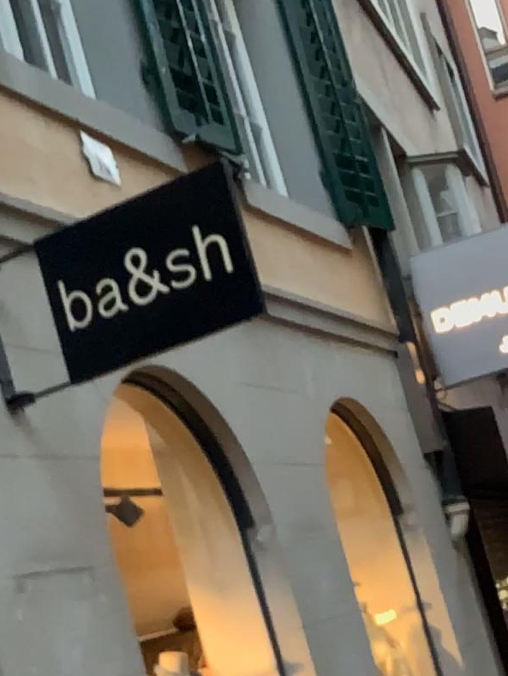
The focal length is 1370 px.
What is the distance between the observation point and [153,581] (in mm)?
4476

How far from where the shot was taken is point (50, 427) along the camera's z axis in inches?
153

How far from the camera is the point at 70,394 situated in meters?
4.05

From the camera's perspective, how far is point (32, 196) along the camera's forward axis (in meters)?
4.33
